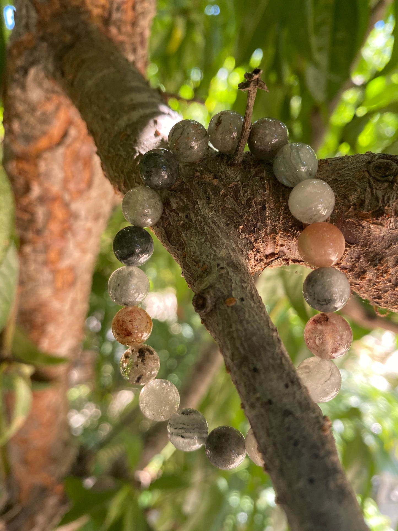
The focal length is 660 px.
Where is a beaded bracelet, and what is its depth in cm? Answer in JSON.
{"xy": [314, 285], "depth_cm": 11.6}
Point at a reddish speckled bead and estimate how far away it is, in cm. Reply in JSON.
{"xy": [131, 326], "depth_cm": 12.8}
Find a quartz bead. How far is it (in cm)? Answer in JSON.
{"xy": [328, 335], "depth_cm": 12.1}
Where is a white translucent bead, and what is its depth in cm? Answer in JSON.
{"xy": [311, 201], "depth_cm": 11.4}
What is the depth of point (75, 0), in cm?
16.9
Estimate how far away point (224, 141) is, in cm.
12.4
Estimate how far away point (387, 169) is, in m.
0.12
